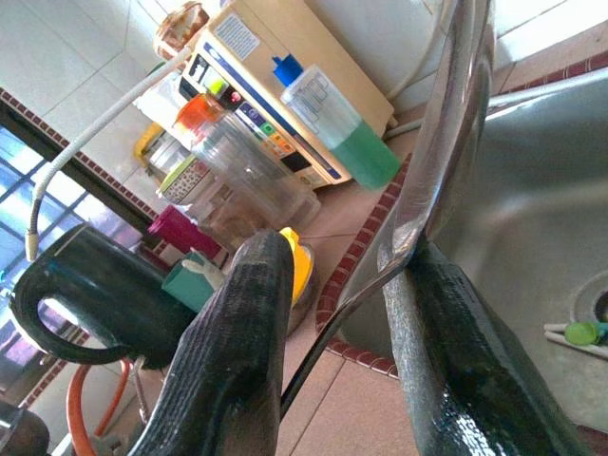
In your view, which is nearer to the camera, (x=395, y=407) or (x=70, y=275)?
(x=395, y=407)

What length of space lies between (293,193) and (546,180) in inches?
13.41

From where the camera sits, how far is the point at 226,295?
2.71 inches

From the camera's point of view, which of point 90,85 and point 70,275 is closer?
point 70,275

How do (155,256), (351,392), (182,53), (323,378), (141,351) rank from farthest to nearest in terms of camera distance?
(155,256) > (141,351) > (182,53) > (323,378) > (351,392)

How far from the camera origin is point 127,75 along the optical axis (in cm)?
103.2

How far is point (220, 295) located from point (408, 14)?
1.719 feet

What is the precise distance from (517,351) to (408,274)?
0.074 ft

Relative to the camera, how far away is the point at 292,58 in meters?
0.444

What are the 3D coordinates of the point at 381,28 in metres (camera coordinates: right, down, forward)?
(0.109, -0.271, 0.524)

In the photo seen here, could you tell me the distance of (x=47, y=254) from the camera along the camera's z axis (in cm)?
59.2

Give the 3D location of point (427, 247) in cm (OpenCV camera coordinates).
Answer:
(2.6, 0.5, 7.9)

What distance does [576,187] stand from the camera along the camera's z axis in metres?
0.436

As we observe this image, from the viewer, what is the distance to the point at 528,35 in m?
0.425

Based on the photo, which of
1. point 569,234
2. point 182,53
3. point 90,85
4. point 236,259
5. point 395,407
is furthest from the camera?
point 90,85

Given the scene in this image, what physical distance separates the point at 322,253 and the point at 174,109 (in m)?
0.462

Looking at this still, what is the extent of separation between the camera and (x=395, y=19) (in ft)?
1.643

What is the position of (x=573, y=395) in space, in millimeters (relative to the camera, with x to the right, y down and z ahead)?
(239, 151, 334)

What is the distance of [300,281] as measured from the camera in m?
0.413

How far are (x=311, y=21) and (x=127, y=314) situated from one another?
52.9cm

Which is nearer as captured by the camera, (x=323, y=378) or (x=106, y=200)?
(x=323, y=378)

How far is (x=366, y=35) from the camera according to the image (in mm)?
548

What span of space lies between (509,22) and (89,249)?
670 millimetres
